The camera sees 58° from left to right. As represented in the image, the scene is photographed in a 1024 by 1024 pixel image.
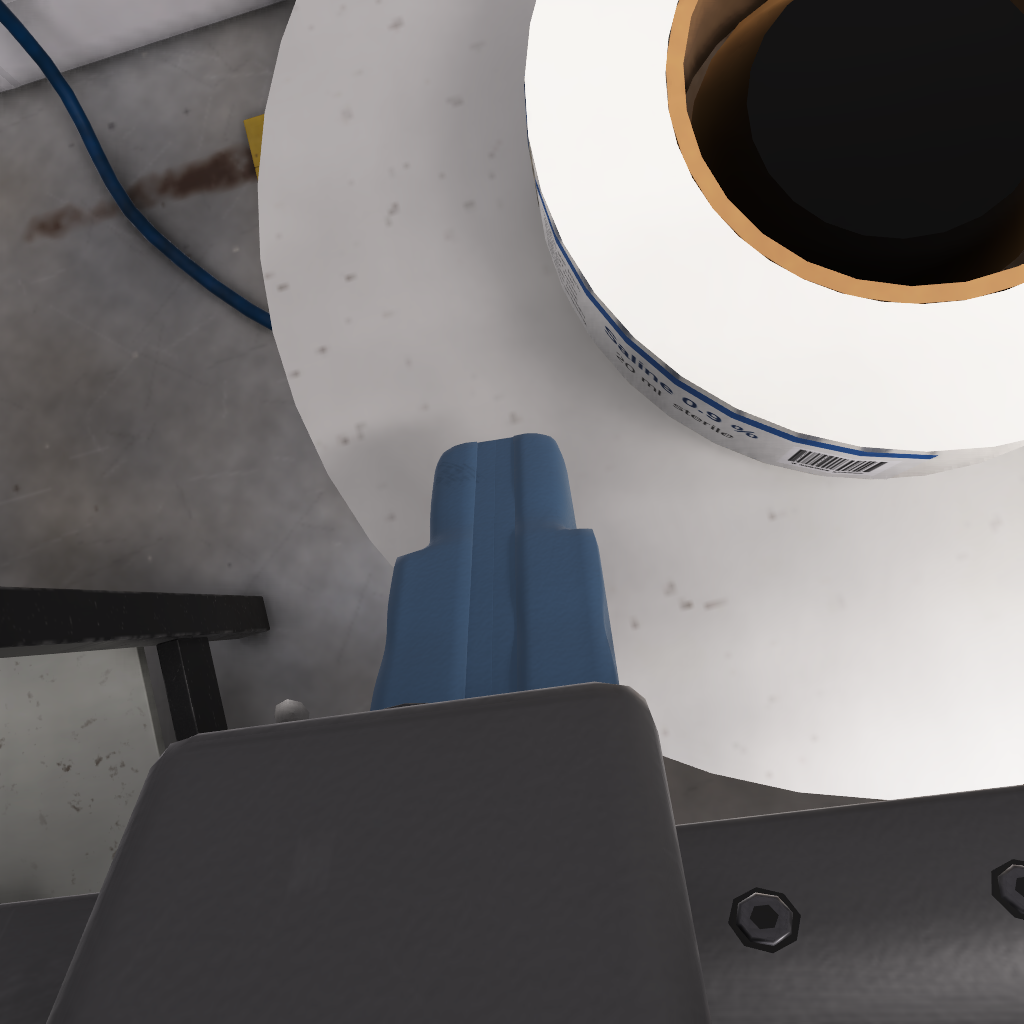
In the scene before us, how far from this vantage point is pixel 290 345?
193 millimetres

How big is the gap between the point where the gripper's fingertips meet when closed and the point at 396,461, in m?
0.039

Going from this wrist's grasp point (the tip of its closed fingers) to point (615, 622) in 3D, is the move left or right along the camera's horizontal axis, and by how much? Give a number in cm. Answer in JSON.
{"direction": "right", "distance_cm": 2.0}

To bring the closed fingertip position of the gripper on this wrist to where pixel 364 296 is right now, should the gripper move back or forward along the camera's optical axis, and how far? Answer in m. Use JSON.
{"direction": "forward", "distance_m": 0.035}

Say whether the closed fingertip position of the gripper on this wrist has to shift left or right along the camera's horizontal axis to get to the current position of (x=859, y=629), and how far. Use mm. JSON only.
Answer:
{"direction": "right", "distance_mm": 66}

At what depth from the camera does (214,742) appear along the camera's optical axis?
0.187ft

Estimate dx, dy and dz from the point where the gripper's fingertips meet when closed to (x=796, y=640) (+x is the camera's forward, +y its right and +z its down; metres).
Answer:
(0.019, 0.054, 0.025)

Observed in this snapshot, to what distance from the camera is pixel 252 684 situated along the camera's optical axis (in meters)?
1.136

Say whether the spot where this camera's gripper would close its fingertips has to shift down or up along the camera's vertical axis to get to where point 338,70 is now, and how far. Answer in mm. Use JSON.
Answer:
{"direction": "up", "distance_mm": 94}

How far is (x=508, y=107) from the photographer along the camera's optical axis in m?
0.194

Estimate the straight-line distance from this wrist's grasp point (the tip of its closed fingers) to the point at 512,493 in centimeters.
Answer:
2.3

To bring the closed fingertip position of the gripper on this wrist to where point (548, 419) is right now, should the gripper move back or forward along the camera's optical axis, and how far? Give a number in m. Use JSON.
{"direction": "forward", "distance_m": 0.028}

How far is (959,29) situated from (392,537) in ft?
0.455

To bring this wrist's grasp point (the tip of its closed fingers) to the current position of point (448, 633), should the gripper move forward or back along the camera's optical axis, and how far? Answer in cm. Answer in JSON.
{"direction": "back", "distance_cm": 4.8}

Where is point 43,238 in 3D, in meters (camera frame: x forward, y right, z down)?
(1.227, -0.620, -0.362)

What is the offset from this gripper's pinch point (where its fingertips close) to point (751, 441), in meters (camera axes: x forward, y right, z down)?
(0.009, 0.043, -0.012)

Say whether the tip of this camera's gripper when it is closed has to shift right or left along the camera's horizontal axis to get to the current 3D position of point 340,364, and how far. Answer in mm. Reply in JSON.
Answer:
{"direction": "left", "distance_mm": 35}

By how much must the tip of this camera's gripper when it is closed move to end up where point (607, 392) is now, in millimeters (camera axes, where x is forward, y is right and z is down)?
(27, 19, -23)

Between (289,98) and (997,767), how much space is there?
19.5cm

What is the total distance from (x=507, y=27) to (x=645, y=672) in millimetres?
137
